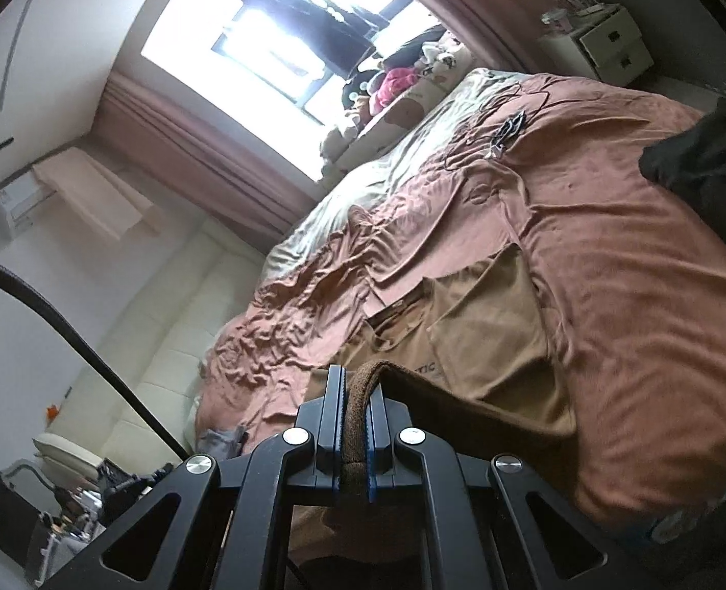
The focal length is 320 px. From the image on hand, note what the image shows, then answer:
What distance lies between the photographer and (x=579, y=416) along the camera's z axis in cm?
22.4

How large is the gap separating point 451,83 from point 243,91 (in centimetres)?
119.0

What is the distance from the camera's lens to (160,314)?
140.6cm

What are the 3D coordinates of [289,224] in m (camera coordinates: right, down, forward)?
(-0.407, -0.391, 1.736)

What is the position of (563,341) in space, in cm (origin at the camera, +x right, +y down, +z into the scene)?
(20.5, 4.7, 28.1)

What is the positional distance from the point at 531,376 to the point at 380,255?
56.1 centimetres

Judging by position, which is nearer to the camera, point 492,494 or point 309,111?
point 492,494

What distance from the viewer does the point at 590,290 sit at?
28.2cm

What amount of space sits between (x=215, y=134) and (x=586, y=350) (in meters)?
1.807

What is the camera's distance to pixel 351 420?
96 millimetres

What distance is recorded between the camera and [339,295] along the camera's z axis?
2.947 feet

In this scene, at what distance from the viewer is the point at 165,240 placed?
1.597 metres

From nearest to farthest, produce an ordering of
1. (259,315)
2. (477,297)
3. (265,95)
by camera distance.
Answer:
1. (477,297)
2. (259,315)
3. (265,95)

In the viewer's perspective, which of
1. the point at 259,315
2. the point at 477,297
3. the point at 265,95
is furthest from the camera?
the point at 265,95

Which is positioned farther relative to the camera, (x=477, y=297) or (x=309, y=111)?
(x=309, y=111)

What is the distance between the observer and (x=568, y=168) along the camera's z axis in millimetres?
401

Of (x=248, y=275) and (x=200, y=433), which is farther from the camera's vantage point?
(x=248, y=275)

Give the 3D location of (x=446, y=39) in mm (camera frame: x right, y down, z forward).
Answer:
(441, -1291, 1216)

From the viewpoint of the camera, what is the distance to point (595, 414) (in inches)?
8.31

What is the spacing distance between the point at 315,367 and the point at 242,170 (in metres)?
1.245

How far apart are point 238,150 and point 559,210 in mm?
1601

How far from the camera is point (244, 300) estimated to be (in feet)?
5.555

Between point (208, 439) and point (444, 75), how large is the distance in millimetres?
1765
